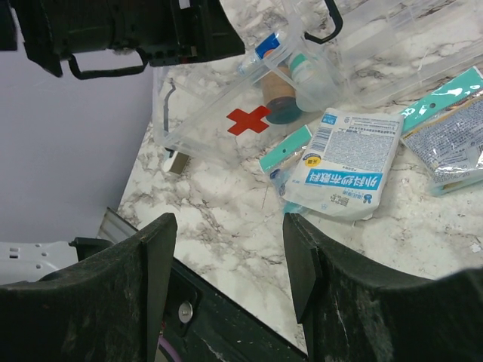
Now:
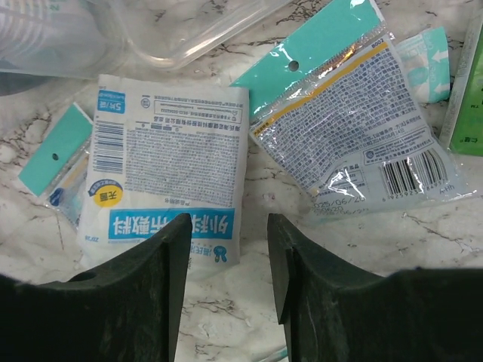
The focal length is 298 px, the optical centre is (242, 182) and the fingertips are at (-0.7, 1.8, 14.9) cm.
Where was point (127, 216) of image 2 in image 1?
[319, 172]
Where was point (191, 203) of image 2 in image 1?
[357, 169]
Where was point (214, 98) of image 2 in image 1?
[384, 118]
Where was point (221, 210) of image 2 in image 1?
[374, 173]
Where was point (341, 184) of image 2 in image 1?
[452, 160]
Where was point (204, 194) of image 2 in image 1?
[366, 165]
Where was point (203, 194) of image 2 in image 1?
[365, 166]
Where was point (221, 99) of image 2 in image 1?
[388, 119]
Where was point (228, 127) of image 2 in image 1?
[388, 132]
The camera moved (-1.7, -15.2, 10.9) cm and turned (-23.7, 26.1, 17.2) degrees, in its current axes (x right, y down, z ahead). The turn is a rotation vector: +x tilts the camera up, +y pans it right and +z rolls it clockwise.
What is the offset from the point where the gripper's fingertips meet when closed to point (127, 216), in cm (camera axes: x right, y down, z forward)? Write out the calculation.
Match in image 1: (319, 172)
Lens distortion: small
Without the rotation = (319, 172) rotated by (23.7, -26.1, -17.2) degrees = (154, 35)
Parallax in y = 35 - 216 = -181 px
Pixels from centre = 35 - 182 = -147 px
Depth = (focal length * move down - pixels from centre * move ahead) / parallax = (298 * (-15.2) - (-147) * 10.9) / (-181) = (-4529.6 - (-1602.3)) / (-181) = -2927.3 / (-181) = 16.2 cm
Right of the camera = (x - centre x) * depth / focal length = (127 - 242) * 16.2 / 298 = -6.3 cm
Down from the camera = (y - centre y) * depth / focal length = (216 - 182) * 16.2 / 298 = 1.8 cm
Offset = (right, down, depth) - fingertips = (-6.3, 1.8, 16.2) - (-0.7, 1.8, 14.9) = (-5.6, 0.0, 1.3) cm
Would closing now pinch that exact spot? no
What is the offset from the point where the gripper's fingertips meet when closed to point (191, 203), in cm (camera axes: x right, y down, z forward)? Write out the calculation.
Match in image 1: (357, 169)
Lens distortion: small
Without the rotation = (357, 169) rotated by (23.7, -26.1, -17.2) degrees = (192, 24)
Parallax in y = 24 - 203 = -179 px
Pixels from centre = 24 - 182 = -158 px
Depth = (focal length * move down - pixels from centre * move ahead) / parallax = (298 * (-15.2) - (-158) * 10.9) / (-179) = (-4529.6 - (-1722.2)) / (-179) = -2807.4 / (-179) = 15.7 cm
Right of the camera = (x - centre x) * depth / focal length = (191 - 242) * 15.7 / 298 = -2.7 cm
Down from the camera = (y - centre y) * depth / focal length = (203 - 182) * 15.7 / 298 = 1.1 cm
Offset = (right, down, depth) - fingertips = (-2.7, 1.1, 15.7) - (-0.7, 1.8, 14.9) = (-2.0, -0.7, 0.8) cm
Would closing now pinch that exact spot? maybe
